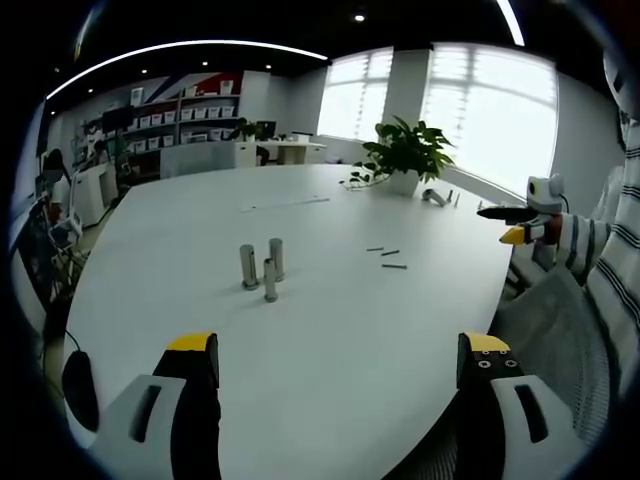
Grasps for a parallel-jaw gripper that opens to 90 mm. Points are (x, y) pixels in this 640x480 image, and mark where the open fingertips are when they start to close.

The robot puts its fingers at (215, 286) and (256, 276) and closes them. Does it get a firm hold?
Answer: No

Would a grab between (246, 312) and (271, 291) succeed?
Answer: No

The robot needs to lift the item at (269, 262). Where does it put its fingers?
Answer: [[253, 275], [287, 283]]

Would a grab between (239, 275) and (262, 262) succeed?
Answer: Yes

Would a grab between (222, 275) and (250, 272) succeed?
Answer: No

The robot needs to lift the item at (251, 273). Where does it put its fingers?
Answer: [[234, 268], [262, 265]]

